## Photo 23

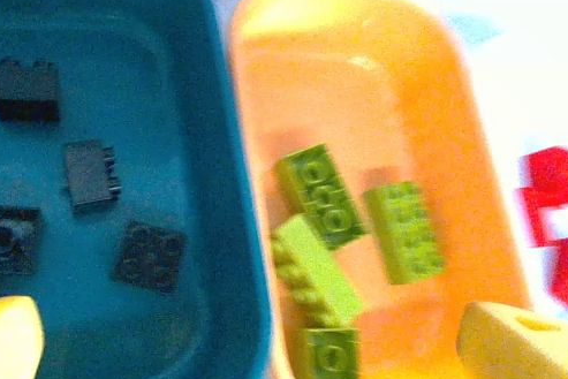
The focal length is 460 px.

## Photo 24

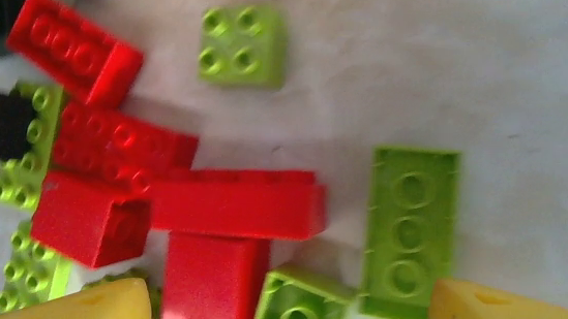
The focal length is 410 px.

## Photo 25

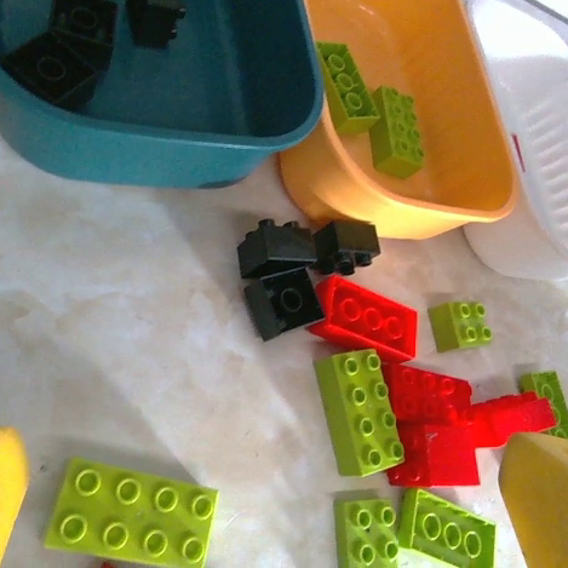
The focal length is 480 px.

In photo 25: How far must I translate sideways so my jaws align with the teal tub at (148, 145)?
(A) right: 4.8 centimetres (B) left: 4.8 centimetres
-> (B) left: 4.8 centimetres
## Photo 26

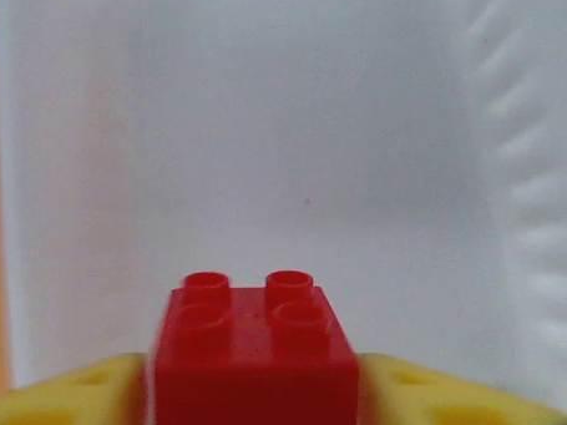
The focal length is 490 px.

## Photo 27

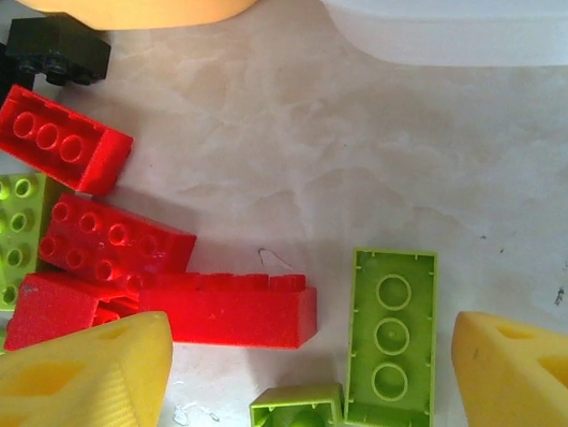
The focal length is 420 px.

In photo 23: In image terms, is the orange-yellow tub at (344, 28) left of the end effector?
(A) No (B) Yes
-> (A) No
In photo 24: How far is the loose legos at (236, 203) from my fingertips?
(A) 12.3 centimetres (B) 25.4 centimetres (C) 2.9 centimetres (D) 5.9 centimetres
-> (D) 5.9 centimetres
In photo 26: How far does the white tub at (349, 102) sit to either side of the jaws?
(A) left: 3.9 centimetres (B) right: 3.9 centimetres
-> (B) right: 3.9 centimetres
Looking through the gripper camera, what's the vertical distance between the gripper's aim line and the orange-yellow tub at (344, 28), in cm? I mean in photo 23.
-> Up: 1.6 centimetres.
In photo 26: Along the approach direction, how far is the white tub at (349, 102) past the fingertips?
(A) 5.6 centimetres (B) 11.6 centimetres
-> (B) 11.6 centimetres
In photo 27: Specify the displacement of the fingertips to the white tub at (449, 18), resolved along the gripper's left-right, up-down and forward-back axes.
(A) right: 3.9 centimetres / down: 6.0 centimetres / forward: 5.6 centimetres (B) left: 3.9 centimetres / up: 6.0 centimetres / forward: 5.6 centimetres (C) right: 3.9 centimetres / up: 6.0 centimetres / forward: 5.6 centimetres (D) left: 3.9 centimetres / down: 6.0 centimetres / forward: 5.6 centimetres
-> (C) right: 3.9 centimetres / up: 6.0 centimetres / forward: 5.6 centimetres
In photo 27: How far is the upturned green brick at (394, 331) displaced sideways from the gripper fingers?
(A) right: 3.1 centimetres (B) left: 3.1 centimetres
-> (A) right: 3.1 centimetres
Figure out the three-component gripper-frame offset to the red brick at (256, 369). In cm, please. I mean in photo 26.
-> Right: 0.1 centimetres / up: 1.5 centimetres / back: 1.2 centimetres.
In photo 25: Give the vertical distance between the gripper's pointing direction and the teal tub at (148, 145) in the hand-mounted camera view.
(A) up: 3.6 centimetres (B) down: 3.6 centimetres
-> (A) up: 3.6 centimetres
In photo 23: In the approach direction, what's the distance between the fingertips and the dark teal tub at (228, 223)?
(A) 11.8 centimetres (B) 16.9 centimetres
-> (A) 11.8 centimetres
